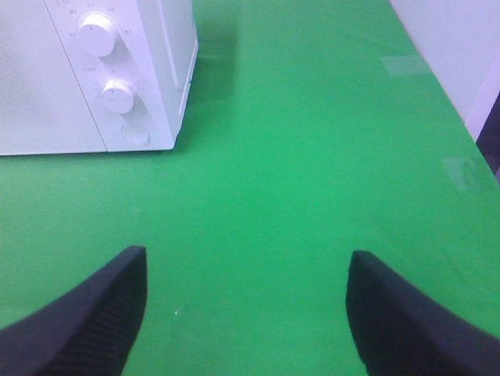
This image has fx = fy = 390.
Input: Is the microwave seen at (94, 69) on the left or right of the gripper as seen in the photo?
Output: Left, as far as I can tell.
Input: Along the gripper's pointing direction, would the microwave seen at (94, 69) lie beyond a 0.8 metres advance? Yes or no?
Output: no
